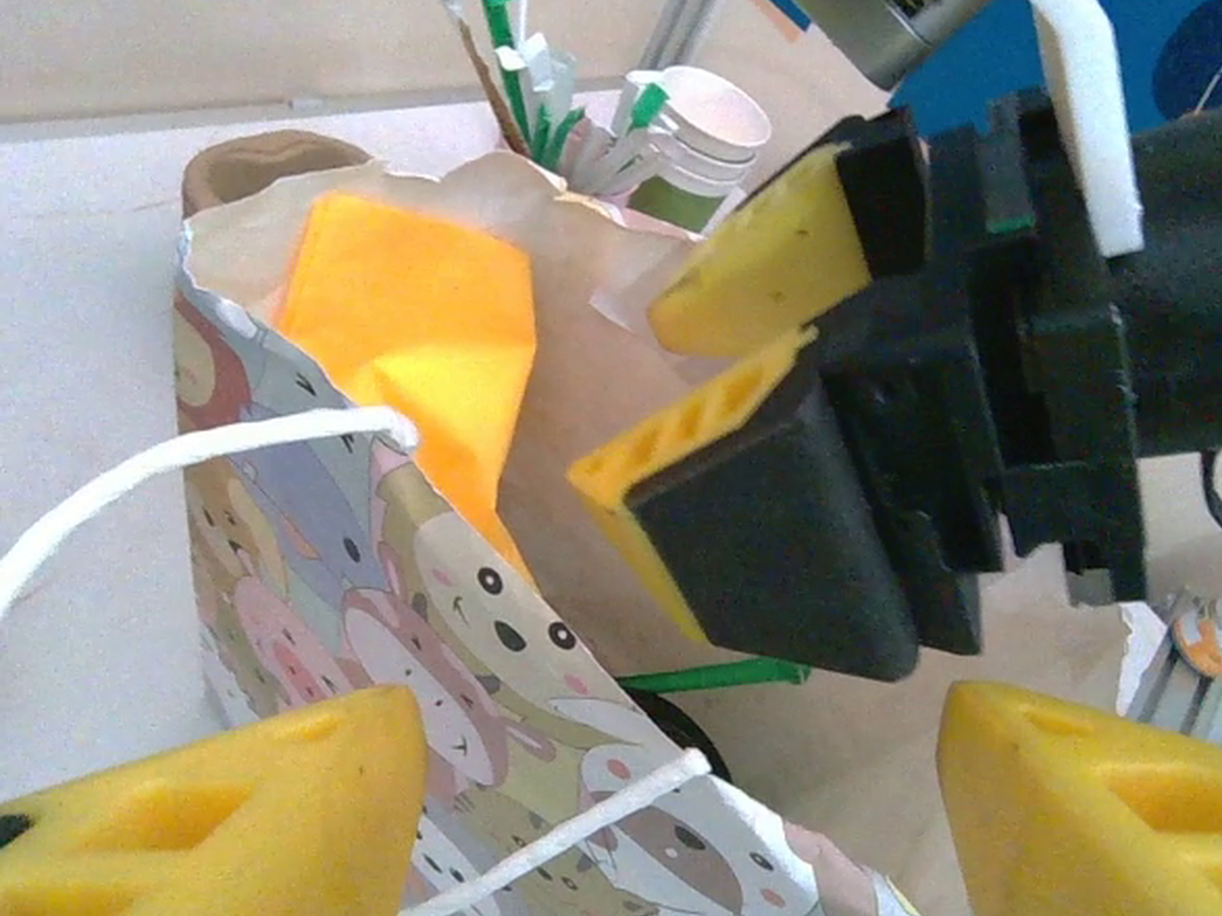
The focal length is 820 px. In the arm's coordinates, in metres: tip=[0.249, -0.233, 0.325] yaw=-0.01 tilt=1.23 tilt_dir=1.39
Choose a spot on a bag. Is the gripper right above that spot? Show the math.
Bag: at (344, 579)
Going straight down, the gripper lands: below the image
Offset right in the image ≈ -0.041 m
Offset up in the image ≈ 0.061 m
Image right, in the arm's axes = (cos(yaw), sin(yaw)) = (cos(-0.01), sin(-0.01)) = (1.000, -0.010)
Image up, in the arm's axes = (-sin(yaw), cos(yaw)) = (0.010, 1.000)
Move = offset right × image right + offset up × image up = -0.041 × (1.000, -0.010) + 0.061 × (0.010, 1.000) = (-0.040, 0.061) m
Goal = tip + move = (0.249, -0.233) + (-0.040, 0.061) = (0.209, -0.172) m
Length of the move = √((-0.040)² + 0.061²) = 0.073 m
Lined up (within 0.02 m)? 0.073 ≥ 0.02, so no
